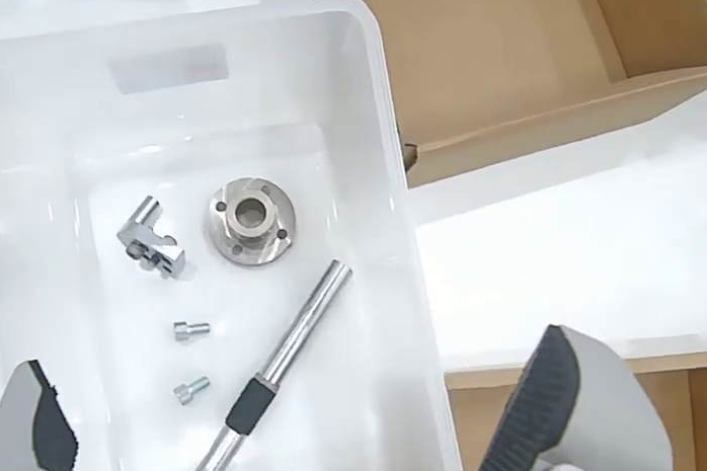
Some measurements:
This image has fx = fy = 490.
Q: The round flange seen at column 248, row 217 width?
A: 5.7 centimetres
Q: Please tell me the depth of the round flange seen at column 248, row 217 as seen from the camera.
A: 31.7 centimetres
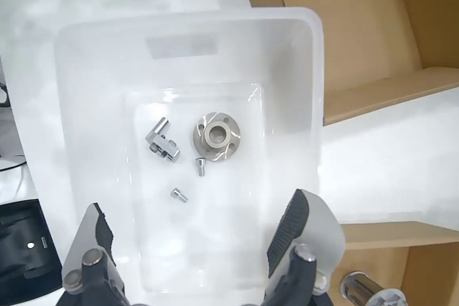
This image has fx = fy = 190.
Q: The round metal flange seen at column 217, row 133 width?
A: 5.9 centimetres
Q: Please tell me the depth of the round metal flange seen at column 217, row 133 as seen from the camera.
A: 22.8 centimetres
